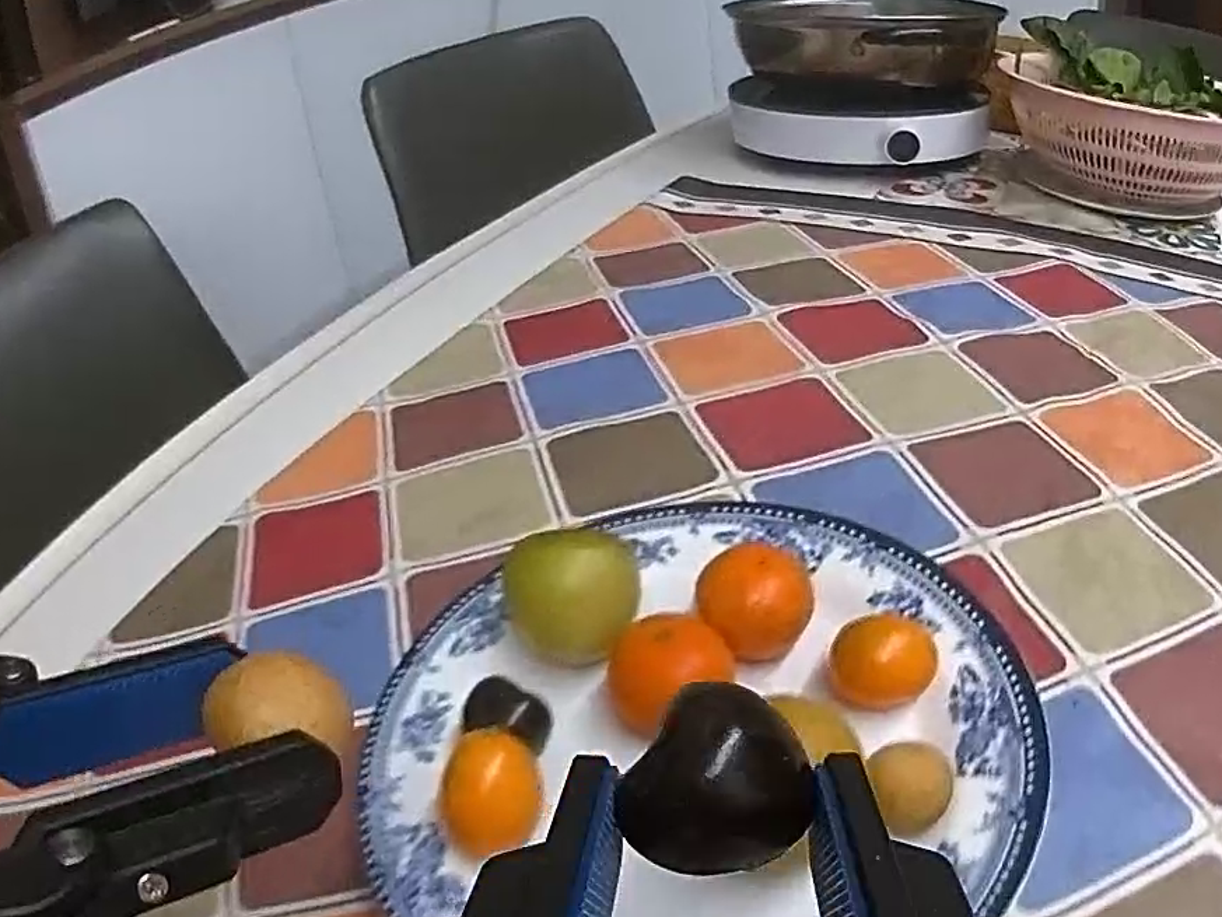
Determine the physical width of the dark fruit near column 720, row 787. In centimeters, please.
2.4 cm

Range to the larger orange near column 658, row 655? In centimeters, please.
26.4 cm

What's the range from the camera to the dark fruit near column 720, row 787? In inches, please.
4.2 in

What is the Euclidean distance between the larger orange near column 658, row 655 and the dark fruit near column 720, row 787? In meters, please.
0.158 m

